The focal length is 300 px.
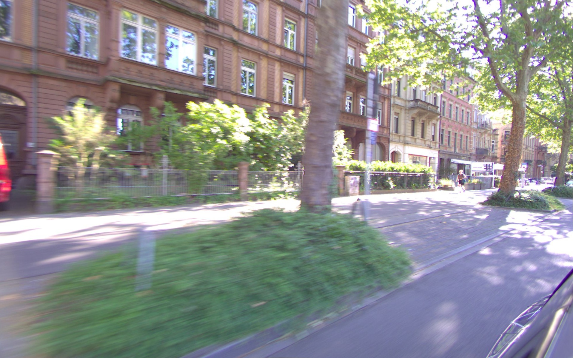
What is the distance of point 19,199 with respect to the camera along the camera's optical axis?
9305mm

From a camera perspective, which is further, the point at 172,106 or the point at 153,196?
the point at 172,106

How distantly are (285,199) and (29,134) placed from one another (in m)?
12.2

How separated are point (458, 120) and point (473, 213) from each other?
1405 inches

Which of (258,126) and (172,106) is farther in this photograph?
(172,106)

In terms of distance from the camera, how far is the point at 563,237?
747 centimetres

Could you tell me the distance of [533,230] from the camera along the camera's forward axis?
26.9ft

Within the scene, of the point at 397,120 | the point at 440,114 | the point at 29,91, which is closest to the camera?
the point at 29,91

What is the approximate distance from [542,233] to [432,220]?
8.53ft

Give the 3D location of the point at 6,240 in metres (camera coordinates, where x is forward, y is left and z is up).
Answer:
(5.03, 4.69, -1.07)

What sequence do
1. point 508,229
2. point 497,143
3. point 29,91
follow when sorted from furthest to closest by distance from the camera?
point 497,143, point 29,91, point 508,229

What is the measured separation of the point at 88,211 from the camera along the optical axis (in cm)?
788

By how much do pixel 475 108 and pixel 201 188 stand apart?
158 feet

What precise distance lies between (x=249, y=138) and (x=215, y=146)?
275 centimetres

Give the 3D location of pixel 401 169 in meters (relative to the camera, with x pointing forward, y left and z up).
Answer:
(19.59, -7.86, 0.43)

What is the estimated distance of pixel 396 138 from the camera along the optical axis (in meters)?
30.3

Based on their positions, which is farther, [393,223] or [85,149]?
[85,149]

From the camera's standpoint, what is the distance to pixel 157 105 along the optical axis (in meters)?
13.9

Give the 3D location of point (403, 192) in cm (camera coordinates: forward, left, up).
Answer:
(1890, -771, -102)

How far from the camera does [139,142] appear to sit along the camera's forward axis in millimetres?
12089

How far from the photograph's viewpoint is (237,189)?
37.0 feet

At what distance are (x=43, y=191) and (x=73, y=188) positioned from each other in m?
0.67

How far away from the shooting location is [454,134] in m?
40.2
